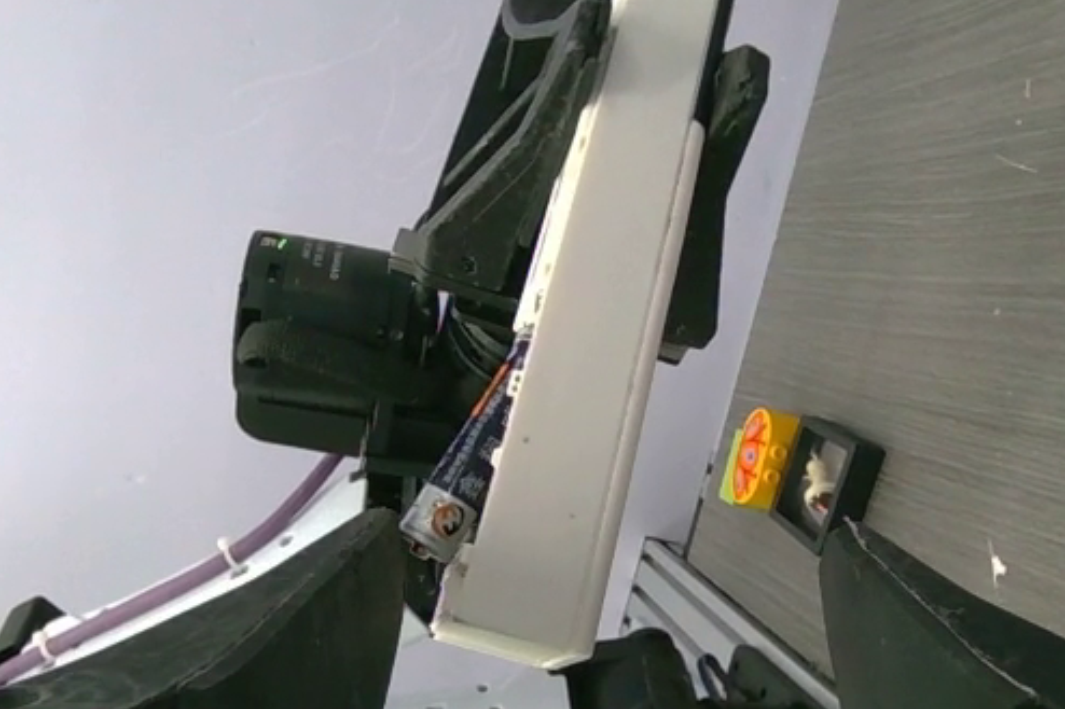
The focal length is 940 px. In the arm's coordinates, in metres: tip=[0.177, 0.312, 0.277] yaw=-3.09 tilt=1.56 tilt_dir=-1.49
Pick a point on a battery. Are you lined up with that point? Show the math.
Battery: pixel (451, 501)
Spot straight below the gripper: (611, 543)
Offset right in the image ≈ -0.006 m
Offset up in the image ≈ 0.005 m
Image right, in the arm's axes = (cos(yaw), sin(yaw)) = (cos(-3.09), sin(-3.09)) = (-0.999, -0.052)
Image up, in the arm's axes = (-sin(yaw), cos(yaw)) = (0.052, -0.999)
Move = offset right · image right + offset up · image up = -0.006 · (-0.999, -0.052) + 0.005 · (0.052, -0.999) = (0.006, -0.005) m
Goal = tip + move = (0.177, 0.312) + (0.006, -0.005) = (0.183, 0.307) m
Distance to move = √(0.006² + (-0.005)²) = 0.008 m
Lined up (within 0.02 m)? 0.008 < 0.02, so yes
